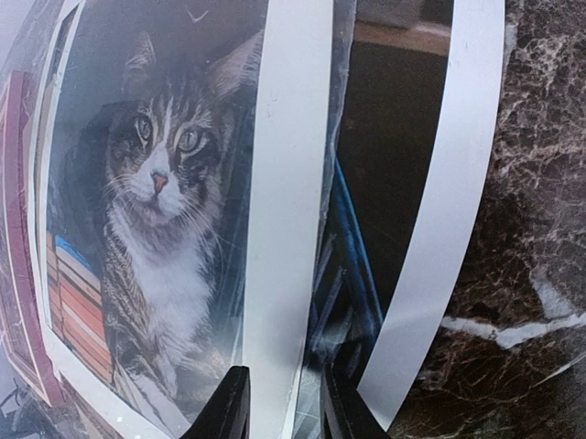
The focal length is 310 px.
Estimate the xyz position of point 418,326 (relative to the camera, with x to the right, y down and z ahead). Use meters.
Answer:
(0.039, 0.031, 0.082)

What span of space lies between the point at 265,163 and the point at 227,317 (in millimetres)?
60

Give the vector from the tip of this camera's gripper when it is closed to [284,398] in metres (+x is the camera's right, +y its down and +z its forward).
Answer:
(-0.001, 0.015, 0.012)

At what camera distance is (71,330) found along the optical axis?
20.4 cm

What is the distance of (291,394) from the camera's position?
0.104 meters

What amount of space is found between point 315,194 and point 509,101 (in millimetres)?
65

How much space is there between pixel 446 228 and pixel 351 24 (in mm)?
69

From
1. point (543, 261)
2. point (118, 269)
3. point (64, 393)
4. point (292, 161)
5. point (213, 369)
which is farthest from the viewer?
point (64, 393)

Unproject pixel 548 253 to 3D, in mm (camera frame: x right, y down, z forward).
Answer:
(74, 9, 66)

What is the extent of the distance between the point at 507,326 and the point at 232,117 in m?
0.114

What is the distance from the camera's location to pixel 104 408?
0.191 m

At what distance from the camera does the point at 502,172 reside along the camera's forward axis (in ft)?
0.236

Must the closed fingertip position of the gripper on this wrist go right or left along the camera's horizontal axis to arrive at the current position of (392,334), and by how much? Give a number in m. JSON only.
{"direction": "right", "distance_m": 0.032}

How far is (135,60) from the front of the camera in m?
0.139

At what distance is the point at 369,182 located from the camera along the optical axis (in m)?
0.087

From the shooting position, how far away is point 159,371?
14.2 cm

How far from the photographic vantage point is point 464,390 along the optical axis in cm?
7.8

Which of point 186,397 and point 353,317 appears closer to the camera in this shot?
point 353,317

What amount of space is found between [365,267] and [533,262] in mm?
50

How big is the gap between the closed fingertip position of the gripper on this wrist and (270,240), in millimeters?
46

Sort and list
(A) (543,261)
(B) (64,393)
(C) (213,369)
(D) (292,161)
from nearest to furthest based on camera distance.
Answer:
(A) (543,261), (D) (292,161), (C) (213,369), (B) (64,393)

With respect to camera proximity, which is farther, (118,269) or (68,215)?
(68,215)

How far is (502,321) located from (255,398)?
0.094 m

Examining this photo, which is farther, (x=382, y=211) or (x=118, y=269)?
(x=118, y=269)

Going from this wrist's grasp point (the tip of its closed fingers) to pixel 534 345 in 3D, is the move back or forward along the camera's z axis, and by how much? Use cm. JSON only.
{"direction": "back", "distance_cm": 2.6}

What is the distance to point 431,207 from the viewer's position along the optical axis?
3.12 inches

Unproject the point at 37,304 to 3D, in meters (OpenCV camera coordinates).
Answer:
(-0.265, 0.090, 0.256)
